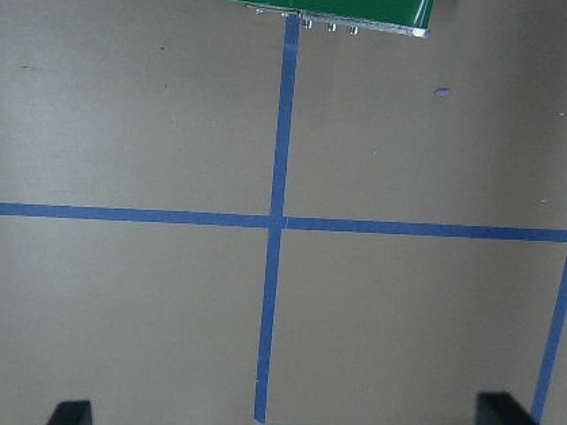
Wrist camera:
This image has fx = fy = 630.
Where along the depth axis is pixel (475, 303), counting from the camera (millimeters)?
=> 527
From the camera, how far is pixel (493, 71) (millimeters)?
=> 461
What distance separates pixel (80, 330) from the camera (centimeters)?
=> 51.3
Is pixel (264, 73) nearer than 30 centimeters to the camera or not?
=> no
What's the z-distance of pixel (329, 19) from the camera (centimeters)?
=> 37.8
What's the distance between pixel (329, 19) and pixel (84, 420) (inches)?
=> 11.8
